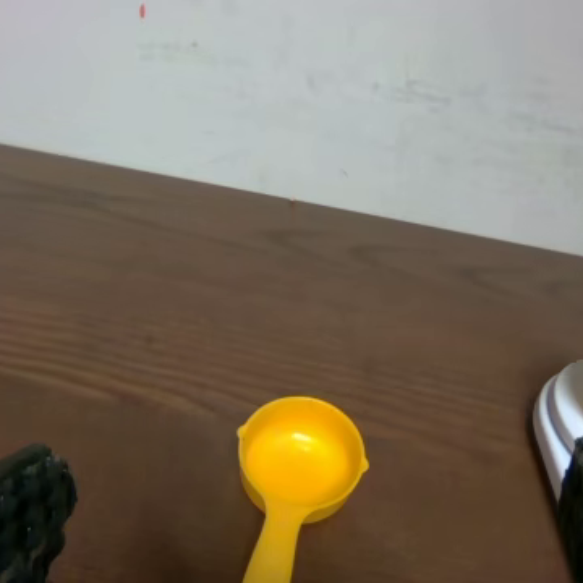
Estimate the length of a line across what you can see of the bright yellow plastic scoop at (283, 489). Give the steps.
True size ≈ 5.4 cm
Endpoints: (246, 491), (353, 487)
Size in pixels = √((353 − 246)² + (491 − 487)²) = 107 px
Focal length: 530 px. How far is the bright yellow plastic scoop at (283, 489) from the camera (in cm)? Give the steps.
Distance = focal length × true size / size in pixels = 530 × 5.4 / 107 = 26.7 cm
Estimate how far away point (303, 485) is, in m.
0.282
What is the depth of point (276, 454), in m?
0.288
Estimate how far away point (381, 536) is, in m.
0.270
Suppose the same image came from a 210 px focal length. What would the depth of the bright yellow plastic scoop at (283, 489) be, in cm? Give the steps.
Distance = focal length × true size / size in pixels = 210 × 5.4 / 107 = 10.6 cm
